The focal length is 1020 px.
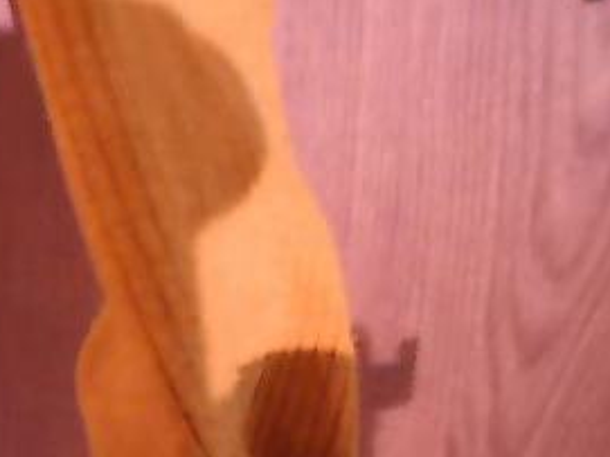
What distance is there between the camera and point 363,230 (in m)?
0.26

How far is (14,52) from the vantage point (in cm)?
19.9

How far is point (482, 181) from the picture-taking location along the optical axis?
0.887 ft

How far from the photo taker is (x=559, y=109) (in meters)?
0.27

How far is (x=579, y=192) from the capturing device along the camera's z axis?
28.8cm

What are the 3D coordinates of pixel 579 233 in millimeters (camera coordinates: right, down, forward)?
(76, 2, 295)

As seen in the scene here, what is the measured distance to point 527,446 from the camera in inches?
12.69

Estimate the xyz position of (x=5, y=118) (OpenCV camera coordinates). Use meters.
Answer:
(-0.060, -0.022, 0.203)

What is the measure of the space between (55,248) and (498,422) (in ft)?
0.51

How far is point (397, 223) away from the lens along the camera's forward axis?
26.2 centimetres

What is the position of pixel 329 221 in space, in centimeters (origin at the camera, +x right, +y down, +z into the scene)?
(0.6, -0.2, 25.2)

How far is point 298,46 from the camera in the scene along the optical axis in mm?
229

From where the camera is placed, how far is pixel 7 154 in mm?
206
